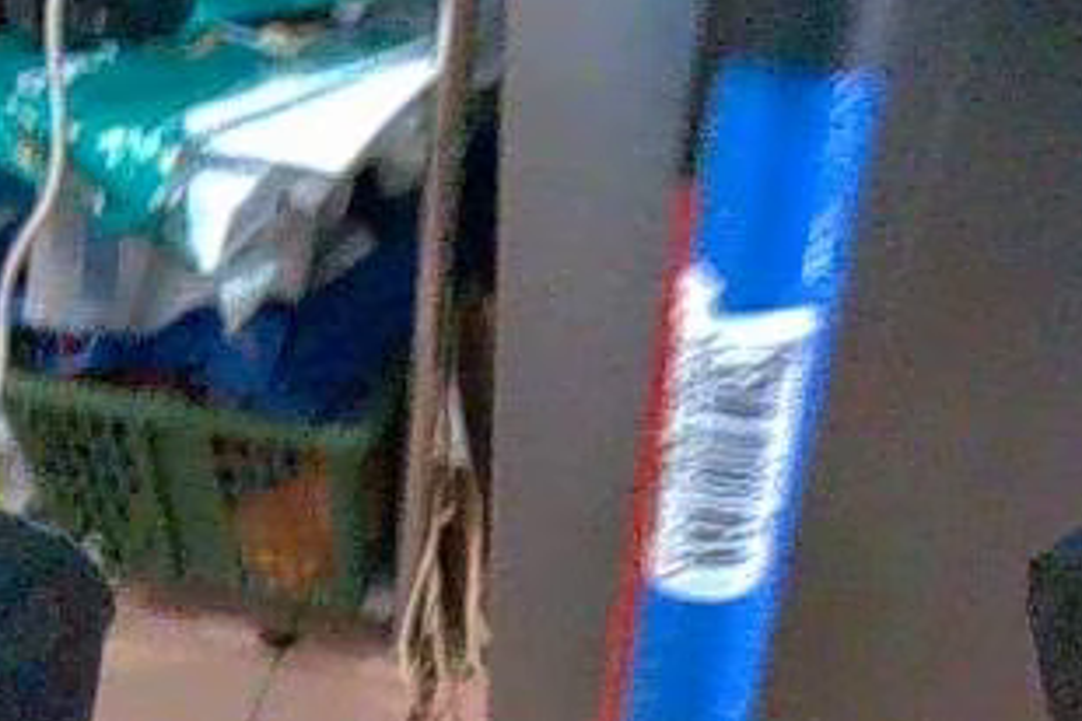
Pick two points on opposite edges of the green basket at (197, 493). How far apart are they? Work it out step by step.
True size ~ 26.6 cm
Edge pixels: (40, 489), (390, 499)
Size in the image = sqrt((390 - 40)**2 + (499 - 489)**2) = 350 px
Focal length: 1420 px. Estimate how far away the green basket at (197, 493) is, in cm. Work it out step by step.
Depth = focal length * true size / size in the image = 1420 * 26.6 / 350 = 107.9 cm
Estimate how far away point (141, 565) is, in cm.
108.0
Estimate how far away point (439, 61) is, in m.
0.776
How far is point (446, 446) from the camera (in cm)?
91.2
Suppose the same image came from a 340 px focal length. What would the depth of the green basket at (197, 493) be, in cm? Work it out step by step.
Depth = focal length * true size / size in the image = 340 * 26.6 / 350 = 25.8 cm
